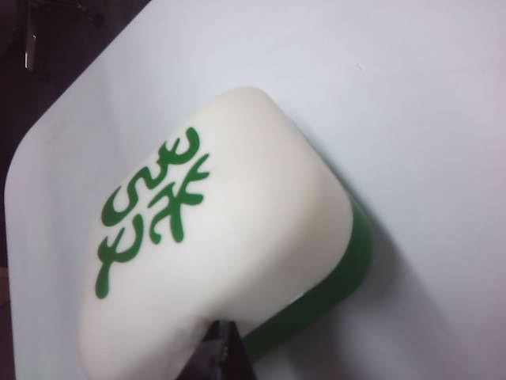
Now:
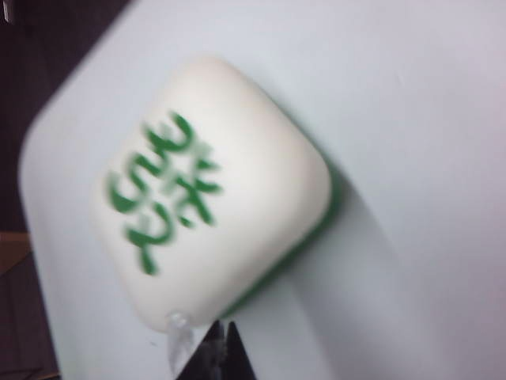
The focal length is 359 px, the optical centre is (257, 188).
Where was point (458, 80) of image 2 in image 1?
[402, 68]
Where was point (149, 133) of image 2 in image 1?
moved
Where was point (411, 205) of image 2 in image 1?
[361, 184]
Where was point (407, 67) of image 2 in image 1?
[358, 61]
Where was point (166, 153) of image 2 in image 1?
moved
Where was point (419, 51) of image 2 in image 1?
[368, 46]
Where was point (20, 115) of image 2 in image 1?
hidden
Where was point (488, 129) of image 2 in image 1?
[429, 109]
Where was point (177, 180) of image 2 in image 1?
moved
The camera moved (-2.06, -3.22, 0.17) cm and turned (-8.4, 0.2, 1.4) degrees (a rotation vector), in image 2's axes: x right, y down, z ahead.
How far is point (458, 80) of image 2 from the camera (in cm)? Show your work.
Match in image 1: (402, 68)
Lens distortion: small
Without the rotation = (402, 68) rotated by (8.4, -0.2, -1.4) degrees = (406, 2)
Parallax in y = 2 - 80 = -78 px
Pixels from centre = 2 - 188 = -186 px
Depth = (focal length * move down - pixels from centre * move ahead) / parallax = (359 * (-3.22) - (-186) * 0.17) / (-78) = (-1155.98 - (-31.62)) / (-78) = -1124.36 / (-78) = 14.4 cm
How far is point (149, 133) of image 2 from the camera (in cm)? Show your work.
Match in image 1: it moved, so can't triangulate
Estimated depth ~ 14.7 cm
